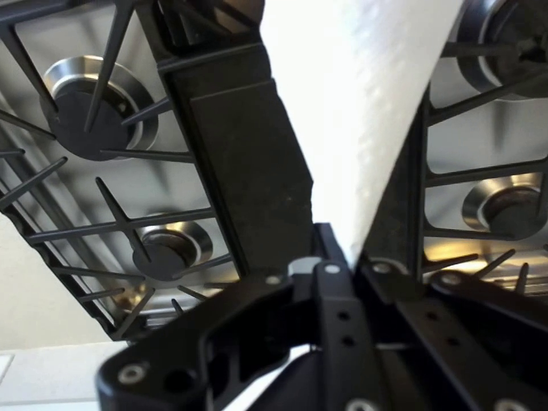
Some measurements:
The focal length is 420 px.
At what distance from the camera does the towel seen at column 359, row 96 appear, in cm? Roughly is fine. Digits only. 13
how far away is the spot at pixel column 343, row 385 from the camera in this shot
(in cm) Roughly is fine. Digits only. 7
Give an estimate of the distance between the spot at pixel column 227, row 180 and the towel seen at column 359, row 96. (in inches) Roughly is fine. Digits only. 12
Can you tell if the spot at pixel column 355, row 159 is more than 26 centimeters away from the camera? No
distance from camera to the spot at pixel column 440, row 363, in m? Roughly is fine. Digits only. 0.08
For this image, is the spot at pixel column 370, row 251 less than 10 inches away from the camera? No
